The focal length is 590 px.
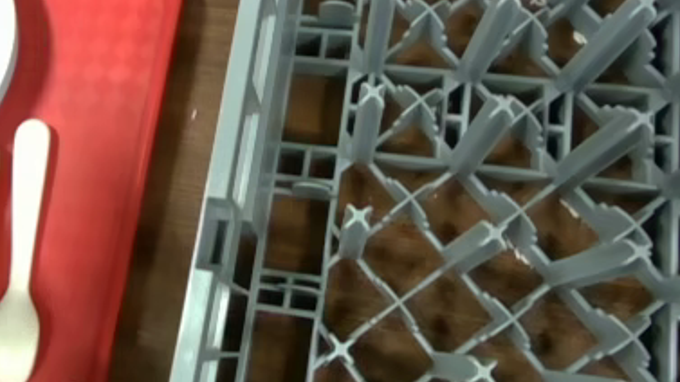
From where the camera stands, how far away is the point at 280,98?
31.7 cm

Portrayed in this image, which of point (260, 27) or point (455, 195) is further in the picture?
point (455, 195)

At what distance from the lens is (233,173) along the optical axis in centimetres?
23.6

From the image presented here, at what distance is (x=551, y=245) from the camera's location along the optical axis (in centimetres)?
32.8

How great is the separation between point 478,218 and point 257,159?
0.418ft

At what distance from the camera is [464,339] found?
0.312 meters

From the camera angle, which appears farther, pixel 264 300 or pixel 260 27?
pixel 264 300

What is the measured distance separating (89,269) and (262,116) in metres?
0.137

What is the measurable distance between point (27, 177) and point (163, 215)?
8.6 centimetres

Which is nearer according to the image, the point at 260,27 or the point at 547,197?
the point at 260,27

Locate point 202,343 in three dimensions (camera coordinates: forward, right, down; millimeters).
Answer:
(221, -53, 59)

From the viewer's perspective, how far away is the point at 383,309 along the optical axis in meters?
0.314

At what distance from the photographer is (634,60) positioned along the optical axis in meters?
0.343

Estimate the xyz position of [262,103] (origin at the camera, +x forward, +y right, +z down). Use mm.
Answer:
(280, -38, -42)

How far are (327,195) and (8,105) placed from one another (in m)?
0.209

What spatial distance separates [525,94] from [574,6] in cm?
5.8

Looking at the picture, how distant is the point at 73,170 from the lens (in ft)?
1.086

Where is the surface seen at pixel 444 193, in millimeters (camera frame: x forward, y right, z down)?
(331, 55, 2)

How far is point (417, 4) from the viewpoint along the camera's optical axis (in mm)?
332

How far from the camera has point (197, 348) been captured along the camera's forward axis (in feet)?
0.704

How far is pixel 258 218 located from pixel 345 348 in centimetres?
7.8
